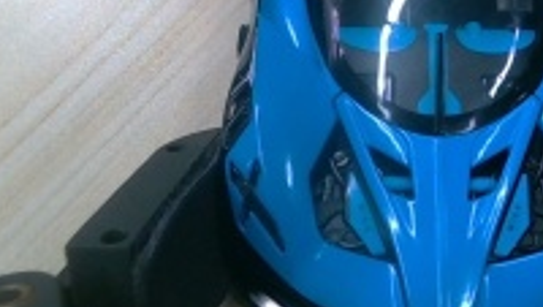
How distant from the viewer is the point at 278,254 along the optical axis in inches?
3.47

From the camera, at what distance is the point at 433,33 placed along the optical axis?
0.302 ft

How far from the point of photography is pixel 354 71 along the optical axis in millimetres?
94

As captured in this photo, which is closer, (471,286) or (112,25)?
(471,286)

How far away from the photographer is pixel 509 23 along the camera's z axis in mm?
91

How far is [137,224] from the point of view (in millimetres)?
72

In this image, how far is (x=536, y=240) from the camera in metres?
0.08

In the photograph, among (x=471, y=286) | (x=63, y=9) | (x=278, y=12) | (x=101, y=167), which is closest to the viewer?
(x=471, y=286)

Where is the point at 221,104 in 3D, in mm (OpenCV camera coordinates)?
(-10, -10, 125)

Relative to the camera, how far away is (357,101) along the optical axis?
0.09m

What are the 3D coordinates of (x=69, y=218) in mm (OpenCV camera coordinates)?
(-37, 12, 118)

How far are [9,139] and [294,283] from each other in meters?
0.07

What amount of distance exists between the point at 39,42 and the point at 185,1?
0.108 feet

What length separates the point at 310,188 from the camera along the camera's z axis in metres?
0.09

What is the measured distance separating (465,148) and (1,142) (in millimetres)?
92

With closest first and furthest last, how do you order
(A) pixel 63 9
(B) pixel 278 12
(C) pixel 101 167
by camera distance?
(B) pixel 278 12 → (C) pixel 101 167 → (A) pixel 63 9

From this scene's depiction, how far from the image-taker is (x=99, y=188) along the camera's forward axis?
12.0 centimetres

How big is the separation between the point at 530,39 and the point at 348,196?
0.129 ft

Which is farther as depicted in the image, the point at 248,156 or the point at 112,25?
the point at 112,25

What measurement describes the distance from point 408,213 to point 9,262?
74 mm

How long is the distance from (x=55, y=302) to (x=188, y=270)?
1.7 cm

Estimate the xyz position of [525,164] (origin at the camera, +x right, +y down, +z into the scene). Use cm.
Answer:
(3.8, 0.2, 8.4)

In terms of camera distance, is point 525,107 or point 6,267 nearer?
point 525,107
